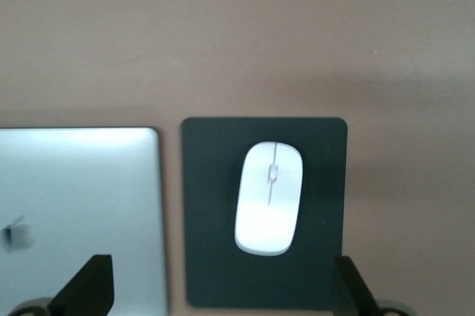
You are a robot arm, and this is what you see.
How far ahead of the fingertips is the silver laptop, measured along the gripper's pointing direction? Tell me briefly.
0.205 metres more.
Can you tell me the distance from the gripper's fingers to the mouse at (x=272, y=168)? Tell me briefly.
The gap is 0.192 metres.
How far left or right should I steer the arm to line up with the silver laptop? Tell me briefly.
Should be 0.204 metres left.
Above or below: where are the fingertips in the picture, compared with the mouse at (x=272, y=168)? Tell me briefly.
The fingertips appear below the mouse at (x=272, y=168) in the picture.
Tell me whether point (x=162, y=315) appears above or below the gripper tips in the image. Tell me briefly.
Point (x=162, y=315) appears below the gripper tips in the image.
